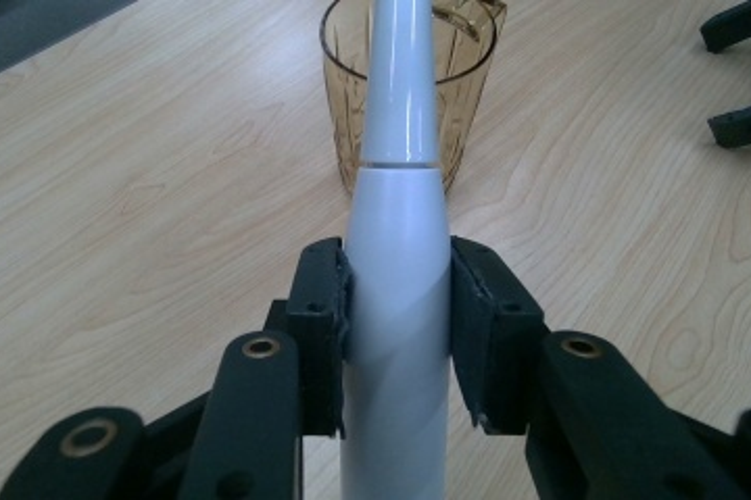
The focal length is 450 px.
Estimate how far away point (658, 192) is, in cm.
27.0
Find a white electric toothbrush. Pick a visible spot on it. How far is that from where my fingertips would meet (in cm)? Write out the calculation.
Where the fingertips would meet: at (387, 280), depth ≈ 11.4 cm
White electric toothbrush: at (399, 232), depth ≈ 8.9 cm
Ahead = object depth - fingertip depth = 8.9 - 11.4 = -2.5 cm
Right of the fingertips ≈ 0.0 cm
Down from the fingertips ≈ -1.1 cm
Straight-line distance = √(ahead² + right² + down²) = √((-2.5)² + 0.0² + (-1.1)²) = 2.7 cm
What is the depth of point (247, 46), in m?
0.351
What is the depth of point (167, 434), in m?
0.066
